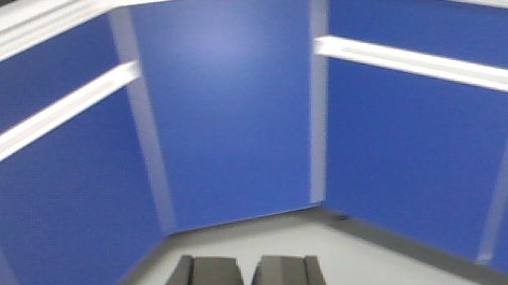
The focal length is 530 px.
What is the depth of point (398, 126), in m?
1.097
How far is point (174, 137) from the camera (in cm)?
113.8
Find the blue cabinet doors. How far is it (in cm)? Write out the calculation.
Location: (233, 105)
Edges: (154, 118), (310, 98)
Apparent size = sqrt((310 - 154)^2 + (118 - 98)^2) = 157 px
True size: about 33.7 cm
Distance = focal length * true size / apparent size = 530 * 33.7 / 157 = 113.8 cm
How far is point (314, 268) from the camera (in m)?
0.113
